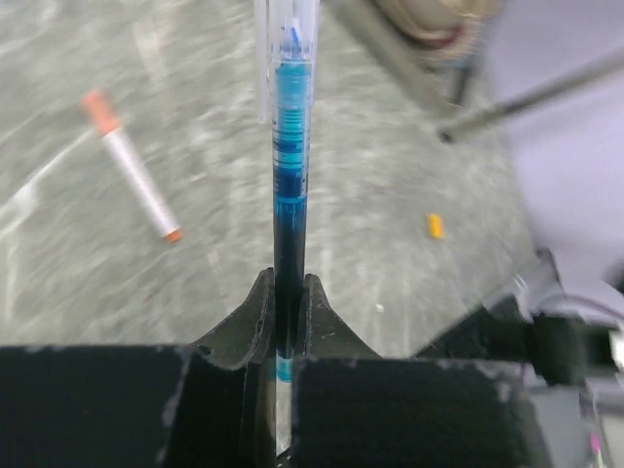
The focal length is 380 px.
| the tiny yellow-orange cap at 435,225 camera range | 50.9 cm |
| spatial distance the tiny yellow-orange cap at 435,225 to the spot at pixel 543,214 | 34.9 cm |
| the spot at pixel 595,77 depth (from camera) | 41.1 cm |
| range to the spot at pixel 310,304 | 10.6 cm |
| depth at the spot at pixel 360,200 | 43.9 cm |
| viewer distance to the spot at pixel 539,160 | 69.9 cm |
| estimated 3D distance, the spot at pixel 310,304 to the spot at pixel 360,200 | 34.3 cm |
